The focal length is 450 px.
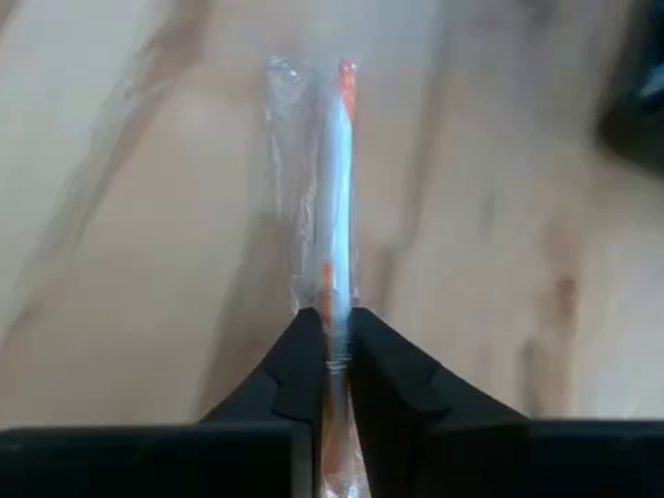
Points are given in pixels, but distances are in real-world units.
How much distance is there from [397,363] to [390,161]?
5.5cm

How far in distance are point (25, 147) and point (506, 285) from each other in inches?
4.73

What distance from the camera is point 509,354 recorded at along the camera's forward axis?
0.106m

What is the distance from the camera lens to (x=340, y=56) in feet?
0.387

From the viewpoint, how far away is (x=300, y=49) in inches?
4.60

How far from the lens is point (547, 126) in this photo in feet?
0.398

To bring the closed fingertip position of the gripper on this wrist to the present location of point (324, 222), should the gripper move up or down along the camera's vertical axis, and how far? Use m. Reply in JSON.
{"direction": "up", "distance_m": 0.025}

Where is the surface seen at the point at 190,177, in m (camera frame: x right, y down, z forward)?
(-0.034, -0.017, 0.105)

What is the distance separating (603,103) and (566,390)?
77 mm

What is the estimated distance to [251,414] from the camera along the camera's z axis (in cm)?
5.9

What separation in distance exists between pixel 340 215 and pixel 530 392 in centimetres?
5.9

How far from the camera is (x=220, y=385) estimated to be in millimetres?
96

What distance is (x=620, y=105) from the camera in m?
0.126

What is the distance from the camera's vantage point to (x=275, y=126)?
0.111 metres

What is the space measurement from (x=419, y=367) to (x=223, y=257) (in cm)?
5.1

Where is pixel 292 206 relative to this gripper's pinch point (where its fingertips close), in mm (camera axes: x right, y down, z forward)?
(-12, -29, 1)

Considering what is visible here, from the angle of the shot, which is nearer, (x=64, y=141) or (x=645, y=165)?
(x=64, y=141)

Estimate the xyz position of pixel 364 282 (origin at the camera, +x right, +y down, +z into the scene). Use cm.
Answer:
(0.7, 0.8, 10.7)

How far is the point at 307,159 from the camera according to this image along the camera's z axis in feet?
0.369

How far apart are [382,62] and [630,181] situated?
2.80 inches

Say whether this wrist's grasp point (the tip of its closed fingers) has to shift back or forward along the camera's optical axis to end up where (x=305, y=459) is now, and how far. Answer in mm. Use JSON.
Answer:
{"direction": "back", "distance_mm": 66}

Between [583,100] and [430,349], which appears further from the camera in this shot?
[583,100]

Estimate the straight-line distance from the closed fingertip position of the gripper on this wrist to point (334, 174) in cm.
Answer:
3.7

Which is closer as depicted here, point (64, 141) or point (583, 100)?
point (64, 141)

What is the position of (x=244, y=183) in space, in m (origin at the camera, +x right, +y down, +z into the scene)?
(-0.021, -0.016, 0.107)
